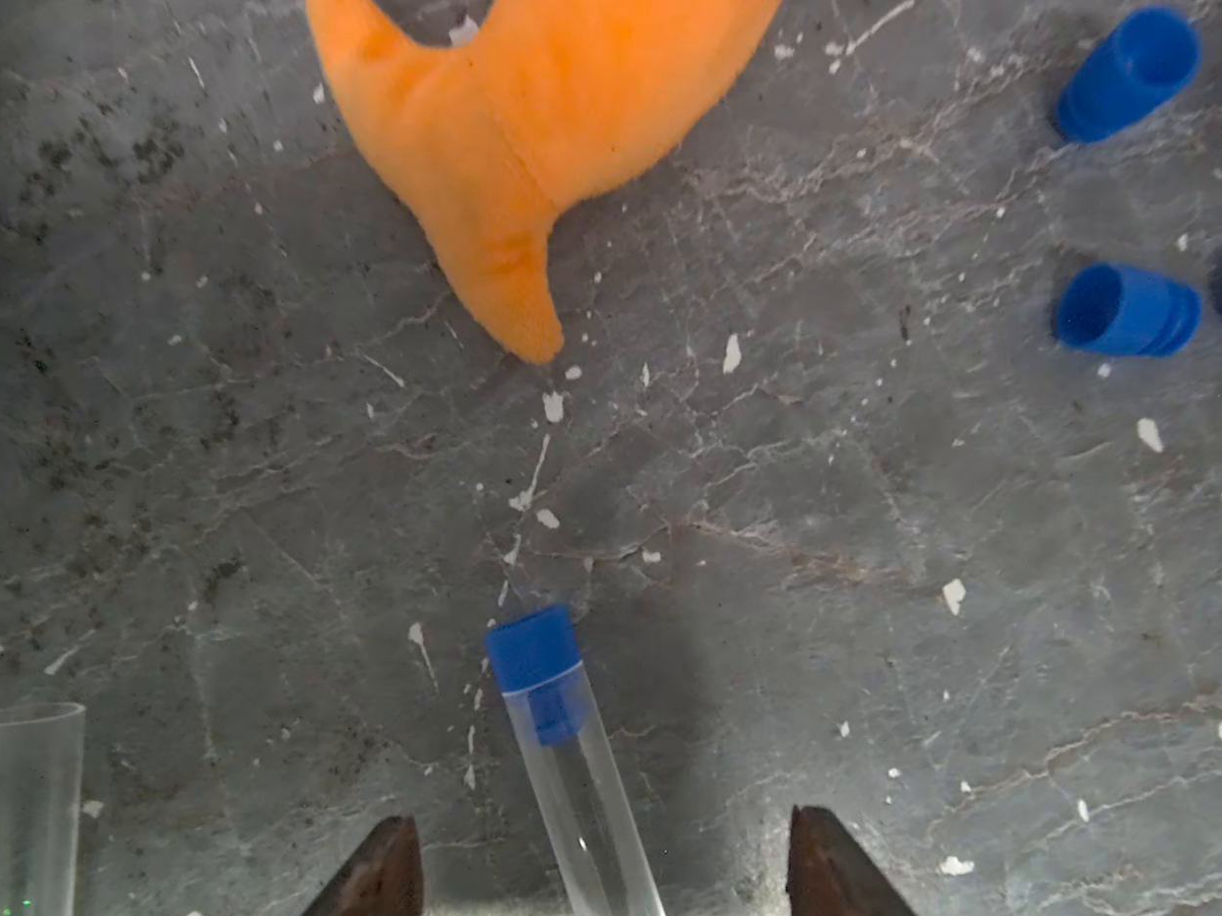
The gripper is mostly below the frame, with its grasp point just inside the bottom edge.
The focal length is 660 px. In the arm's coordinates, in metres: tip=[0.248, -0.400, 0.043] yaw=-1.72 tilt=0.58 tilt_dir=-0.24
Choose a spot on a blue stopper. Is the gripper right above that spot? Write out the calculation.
Blue stopper: at (1145, 62)
Where the gripper would land: (595, 787)
Gap right in the picture: about 0.101 m
Gap up in the picture: about 0.125 m
Picture right, in the arm's axes = (cos(yaw), sin(yaw)) = (cos(-1.72), sin(-1.72)) = (-0.149, -0.989)
Picture up, in the arm's axes = (-sin(yaw), cos(yaw)) = (0.989, -0.149)
Move = gap right * picture right + gap up * picture up = 0.101 * (-0.149, -0.989) + 0.125 * (0.989, -0.149) = (0.109, -0.119) m
Target = tip + move = (0.248, -0.400) + (0.109, -0.119) = (0.357, -0.519) m
Distance to move = sqrt(0.109^2 + (-0.119)^2) = 0.161 m
Lined up (within 0.02 m)? 0.161 >= 0.02, so no
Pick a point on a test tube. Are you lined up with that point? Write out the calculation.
Test tube: at (535, 644)
Where the gripper would land: (595, 787)
Gap right in the picture: about -0.011 m
Gap up in the picture: about 0.027 m
Picture right, in the arm's axes = (cos(yaw), sin(yaw)) = (cos(-1.72), sin(-1.72)) = (-0.149, -0.989)
Picture up, in the arm's axes = (-sin(yaw), cos(yaw)) = (0.989, -0.149)
Move = gap right * picture right + gap up * picture up = -0.011 * (-0.149, -0.989) + 0.027 * (0.989, -0.149) = (0.028, 0.007) m
Target = tip + move = (0.248, -0.400) + (0.028, 0.007) = (0.276, -0.393) m
Distance to move = sqrt(0.028^2 + 0.007^2) = 0.029 m
Lined up (within 0.02 m)? 0.029 >= 0.02, so no
